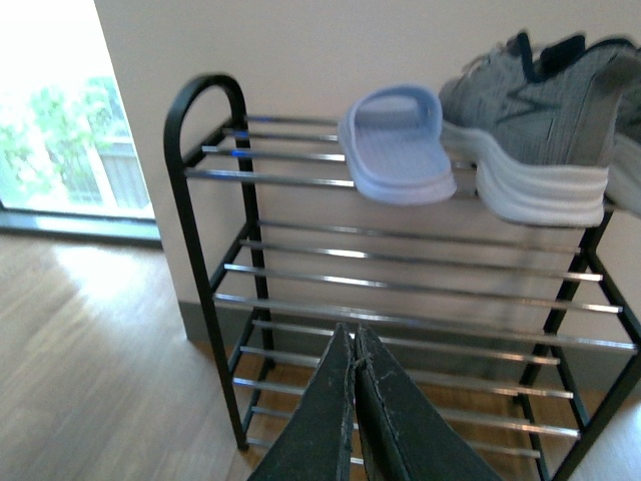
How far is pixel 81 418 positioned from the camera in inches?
29.21

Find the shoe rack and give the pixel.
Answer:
[205,200]

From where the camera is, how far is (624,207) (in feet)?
0.990

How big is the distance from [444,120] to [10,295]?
1190mm

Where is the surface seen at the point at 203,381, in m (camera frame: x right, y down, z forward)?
(-0.237, 0.276, 0.806)

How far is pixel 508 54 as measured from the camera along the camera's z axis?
0.303m

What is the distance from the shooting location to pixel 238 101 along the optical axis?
491mm

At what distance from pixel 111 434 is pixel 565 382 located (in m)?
0.750

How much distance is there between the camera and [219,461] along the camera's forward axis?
0.664 metres

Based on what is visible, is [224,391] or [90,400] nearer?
[224,391]

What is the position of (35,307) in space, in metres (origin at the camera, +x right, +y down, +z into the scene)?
(-0.735, 0.160, 1.018)

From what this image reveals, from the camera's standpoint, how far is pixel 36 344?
912 millimetres

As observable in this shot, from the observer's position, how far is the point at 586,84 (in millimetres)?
230

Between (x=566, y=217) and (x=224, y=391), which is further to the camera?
(x=224, y=391)

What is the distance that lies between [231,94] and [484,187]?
12.63 inches

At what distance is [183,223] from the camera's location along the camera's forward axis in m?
0.423

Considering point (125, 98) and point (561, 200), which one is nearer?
point (561, 200)

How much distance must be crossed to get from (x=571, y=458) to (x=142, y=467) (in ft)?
2.124
